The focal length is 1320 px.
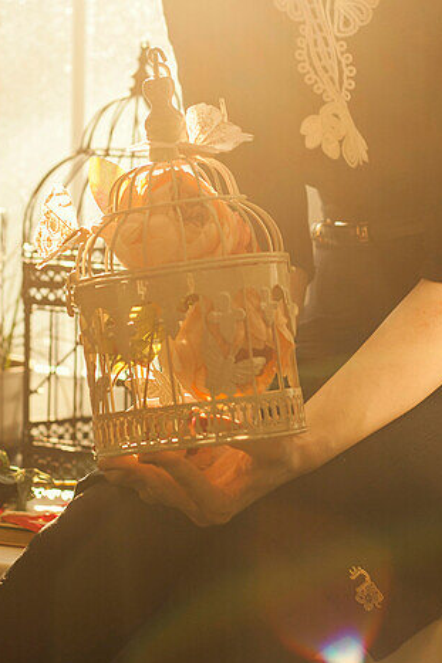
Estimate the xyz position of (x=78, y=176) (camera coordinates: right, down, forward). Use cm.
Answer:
(-25, -27, 227)

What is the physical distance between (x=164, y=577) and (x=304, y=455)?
0.49ft

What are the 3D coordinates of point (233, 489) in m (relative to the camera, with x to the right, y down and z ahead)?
(0.01, 0.12, 1.07)

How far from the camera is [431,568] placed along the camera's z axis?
1.11 m

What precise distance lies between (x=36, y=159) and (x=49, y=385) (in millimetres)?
425

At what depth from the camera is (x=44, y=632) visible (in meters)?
1.03

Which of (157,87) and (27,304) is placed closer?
(157,87)

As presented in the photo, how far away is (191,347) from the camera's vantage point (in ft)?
3.15

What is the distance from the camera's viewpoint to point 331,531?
3.52 feet

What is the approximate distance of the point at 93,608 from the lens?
1.05 m

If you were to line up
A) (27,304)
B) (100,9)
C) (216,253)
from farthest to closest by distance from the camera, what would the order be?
(100,9), (27,304), (216,253)

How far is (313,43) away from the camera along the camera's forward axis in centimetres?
127

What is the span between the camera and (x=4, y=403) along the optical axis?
2.03 metres

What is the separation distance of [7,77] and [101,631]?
1.53 meters

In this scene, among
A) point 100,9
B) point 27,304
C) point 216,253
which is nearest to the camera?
point 216,253

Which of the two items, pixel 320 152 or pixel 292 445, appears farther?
pixel 320 152

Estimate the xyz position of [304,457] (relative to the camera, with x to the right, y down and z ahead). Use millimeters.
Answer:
(68, 102, 1091)

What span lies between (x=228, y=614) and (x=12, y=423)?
1.04 m

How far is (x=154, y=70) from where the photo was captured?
109 centimetres

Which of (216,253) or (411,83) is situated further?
(411,83)

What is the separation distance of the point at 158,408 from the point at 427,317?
316mm

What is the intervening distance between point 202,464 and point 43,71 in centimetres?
145

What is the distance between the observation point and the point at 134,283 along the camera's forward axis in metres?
0.96
